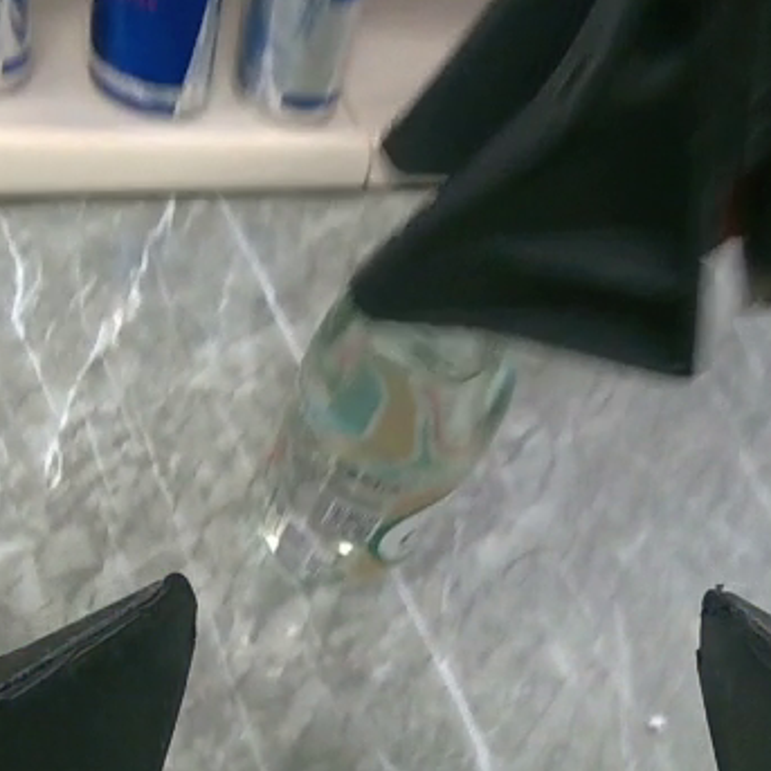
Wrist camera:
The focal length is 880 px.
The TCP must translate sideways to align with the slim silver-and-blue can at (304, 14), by 7.4 cm left.
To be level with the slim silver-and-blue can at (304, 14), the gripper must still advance 32.4 cm.
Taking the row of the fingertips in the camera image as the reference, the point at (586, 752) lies below it.
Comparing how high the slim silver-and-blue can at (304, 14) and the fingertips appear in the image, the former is higher.
